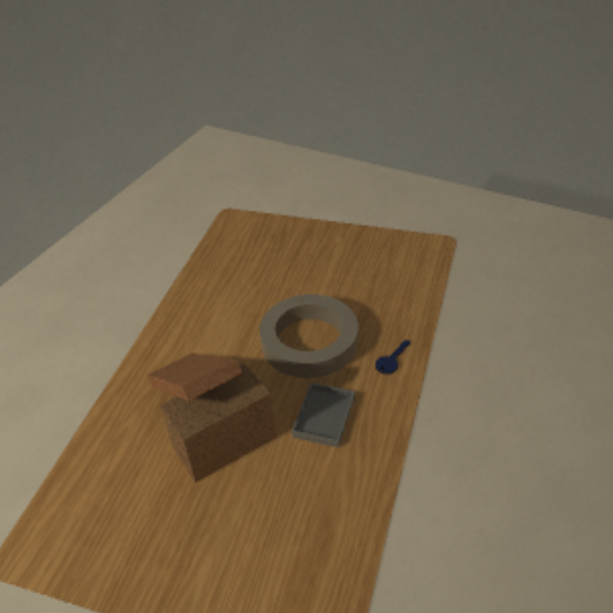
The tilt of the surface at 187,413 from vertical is 90°.
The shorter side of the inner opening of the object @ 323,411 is 2 inches.
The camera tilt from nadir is 48°.
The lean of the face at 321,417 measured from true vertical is 90°.
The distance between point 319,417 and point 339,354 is 3 inches.
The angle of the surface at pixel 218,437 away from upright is 0°.
